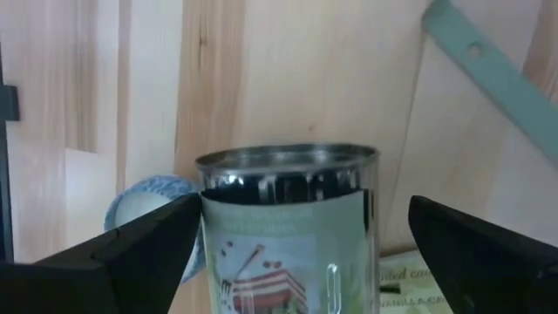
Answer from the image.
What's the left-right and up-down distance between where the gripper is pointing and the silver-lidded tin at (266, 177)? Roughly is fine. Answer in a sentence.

To point right at the silver-lidded tin, I need to shift 1 cm left and 2 cm up.

